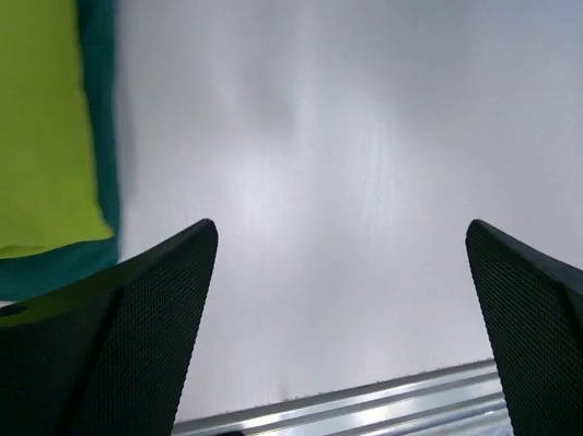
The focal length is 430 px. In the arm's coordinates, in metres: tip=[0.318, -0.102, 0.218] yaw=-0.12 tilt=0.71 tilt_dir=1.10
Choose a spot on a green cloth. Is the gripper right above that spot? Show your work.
Green cloth: at (32, 277)
Going straight down, the gripper lands at: (269, 146)
Error right in the picture ≈ -0.163 m
Error up in the picture ≈ -0.077 m
Picture right, in the arm's axes = (cos(yaw), sin(yaw)) = (cos(-0.12), sin(-0.12)) = (0.993, -0.120)
Picture up, in the arm's axes = (-sin(yaw), cos(yaw)) = (0.120, 0.993)
Move = error right · picture right + error up · picture up = -0.163 · (0.993, -0.120) + (-0.077) · (0.120, 0.993) = (-0.171, -0.057) m
New position = tip + move = (0.318, -0.102) + (-0.171, -0.057) = (0.147, -0.159) m
Distance to move = √((-0.171)² + (-0.057)²) = 0.180 m
Lined up (within 0.02 m)? 0.180 ≥ 0.02, so no
